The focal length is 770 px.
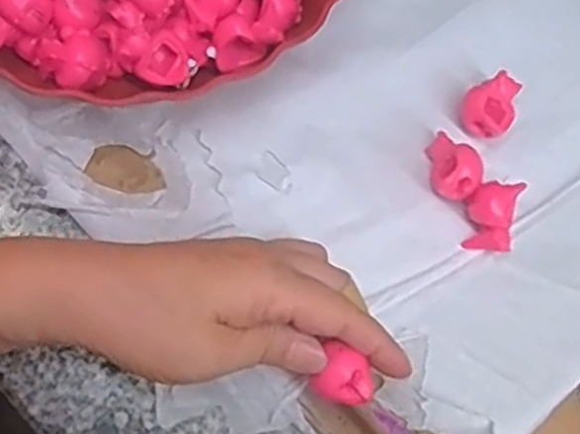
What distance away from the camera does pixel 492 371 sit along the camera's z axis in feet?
1.19

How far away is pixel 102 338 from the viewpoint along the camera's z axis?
0.28 metres

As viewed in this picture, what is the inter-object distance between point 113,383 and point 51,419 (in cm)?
3.0

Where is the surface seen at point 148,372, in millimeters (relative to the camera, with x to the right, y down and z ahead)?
(-53, 57, 287)

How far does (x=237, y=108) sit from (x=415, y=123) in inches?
3.47

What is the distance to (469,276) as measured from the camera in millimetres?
373

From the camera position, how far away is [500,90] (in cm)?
38.2

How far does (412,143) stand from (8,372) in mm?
216

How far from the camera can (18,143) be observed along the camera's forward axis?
0.35 meters

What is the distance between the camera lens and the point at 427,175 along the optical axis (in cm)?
38.1

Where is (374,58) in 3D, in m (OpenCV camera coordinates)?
(0.041, -0.080, 0.388)

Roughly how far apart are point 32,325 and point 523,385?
0.698 feet

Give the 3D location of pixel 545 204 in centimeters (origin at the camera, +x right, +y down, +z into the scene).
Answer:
(11.9, -0.8, 38.7)

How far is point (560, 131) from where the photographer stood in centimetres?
39.8

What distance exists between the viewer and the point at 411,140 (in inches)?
15.12

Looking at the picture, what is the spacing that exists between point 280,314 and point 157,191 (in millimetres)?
96

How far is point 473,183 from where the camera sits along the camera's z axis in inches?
14.33

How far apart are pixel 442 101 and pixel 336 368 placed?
0.493ft
